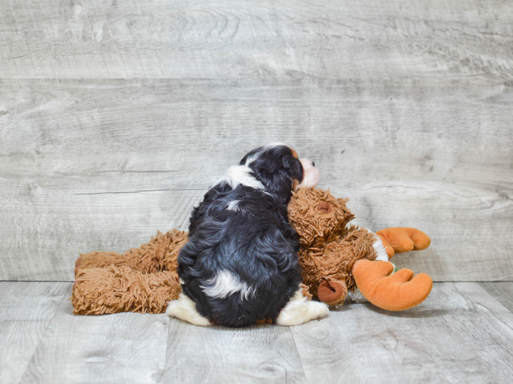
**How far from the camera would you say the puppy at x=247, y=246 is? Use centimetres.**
About 95.8 centimetres from the camera.

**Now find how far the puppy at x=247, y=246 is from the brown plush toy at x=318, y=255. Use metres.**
I'd say 0.118 metres.

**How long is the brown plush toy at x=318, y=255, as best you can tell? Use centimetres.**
around 45.2 centimetres

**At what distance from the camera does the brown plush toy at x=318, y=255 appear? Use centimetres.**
Approximately 103.1 centimetres.

